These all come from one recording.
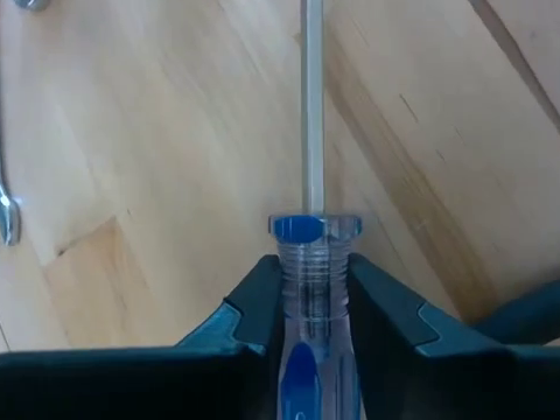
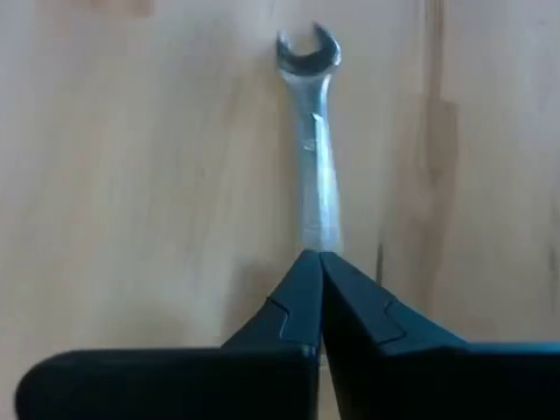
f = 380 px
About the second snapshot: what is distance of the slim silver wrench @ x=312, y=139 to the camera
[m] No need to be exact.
Looks like 0.13 m.
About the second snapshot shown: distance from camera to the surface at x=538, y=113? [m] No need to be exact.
Looks like 0.13 m.
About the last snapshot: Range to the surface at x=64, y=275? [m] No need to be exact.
Maybe 0.12 m.
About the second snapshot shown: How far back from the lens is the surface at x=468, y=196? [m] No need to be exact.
Somewhere near 0.12 m.
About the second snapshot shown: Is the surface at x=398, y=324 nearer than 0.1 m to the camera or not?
Yes.
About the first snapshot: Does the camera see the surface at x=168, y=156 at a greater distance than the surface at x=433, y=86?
Yes.
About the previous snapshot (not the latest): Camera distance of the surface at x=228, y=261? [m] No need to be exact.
The camera is 0.11 m from the surface at x=228, y=261.
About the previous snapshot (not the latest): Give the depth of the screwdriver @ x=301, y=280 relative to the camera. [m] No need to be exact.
0.09 m or so.
